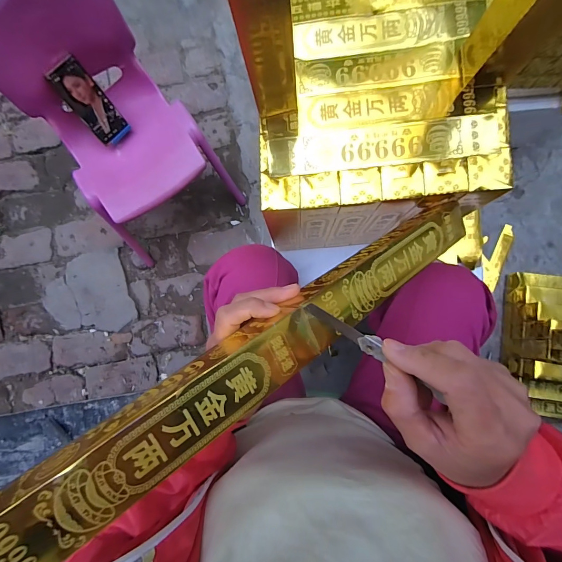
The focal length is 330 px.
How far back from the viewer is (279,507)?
0.802 feet

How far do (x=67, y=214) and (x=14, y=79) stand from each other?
0.46 metres

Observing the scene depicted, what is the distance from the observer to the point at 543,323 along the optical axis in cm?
73.0

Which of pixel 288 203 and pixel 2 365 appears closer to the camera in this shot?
pixel 288 203

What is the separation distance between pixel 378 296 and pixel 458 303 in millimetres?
217

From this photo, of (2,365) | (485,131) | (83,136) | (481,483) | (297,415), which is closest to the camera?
(481,483)

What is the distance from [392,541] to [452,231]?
11.14 inches

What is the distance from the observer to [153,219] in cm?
98.0

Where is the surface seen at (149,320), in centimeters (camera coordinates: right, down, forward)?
(-39.6, 12.1, 95.4)

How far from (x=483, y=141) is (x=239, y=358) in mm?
330

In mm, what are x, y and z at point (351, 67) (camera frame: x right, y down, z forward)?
(72, -224, 371)

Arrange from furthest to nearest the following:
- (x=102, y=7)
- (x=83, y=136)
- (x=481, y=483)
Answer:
(x=83, y=136)
(x=102, y=7)
(x=481, y=483)

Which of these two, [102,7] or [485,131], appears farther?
[102,7]

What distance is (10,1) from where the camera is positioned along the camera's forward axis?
53.5cm

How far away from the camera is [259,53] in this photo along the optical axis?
0.920ft

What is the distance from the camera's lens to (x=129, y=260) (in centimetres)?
98.0

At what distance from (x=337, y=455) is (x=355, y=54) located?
0.41 meters

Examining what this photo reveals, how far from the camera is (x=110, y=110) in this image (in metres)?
0.72

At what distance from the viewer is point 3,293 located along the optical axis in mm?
969

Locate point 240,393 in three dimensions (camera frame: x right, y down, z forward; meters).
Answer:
(-0.028, 0.076, 0.216)

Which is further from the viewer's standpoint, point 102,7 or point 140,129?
point 140,129

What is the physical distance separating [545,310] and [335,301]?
0.72 m

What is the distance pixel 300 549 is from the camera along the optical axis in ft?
0.74
